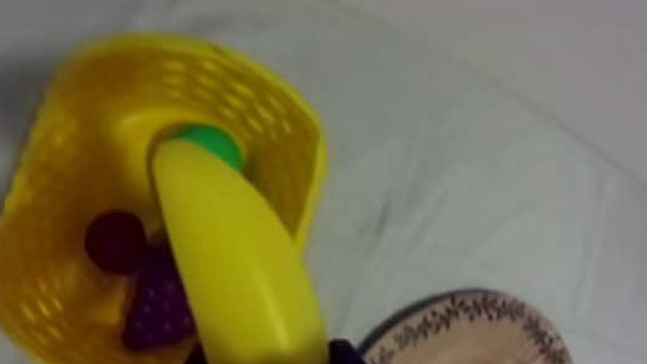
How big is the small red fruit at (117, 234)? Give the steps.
Physical span ~ 4.9 cm
Endpoints: (106, 270), (125, 212)
Apparent span = sqrt((125 - 106)**2 + (270 - 212)**2) = 61 px
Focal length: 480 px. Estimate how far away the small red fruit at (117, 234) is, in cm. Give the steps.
Distance = focal length * physical span / apparent span = 480 * 4.9 / 61 = 38.6 cm
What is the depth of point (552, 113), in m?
0.477
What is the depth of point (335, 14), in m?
0.462
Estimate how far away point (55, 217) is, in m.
0.340
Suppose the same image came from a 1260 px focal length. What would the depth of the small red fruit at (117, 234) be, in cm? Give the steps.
Distance = focal length * physical span / apparent span = 1260 * 4.9 / 61 = 101.2 cm
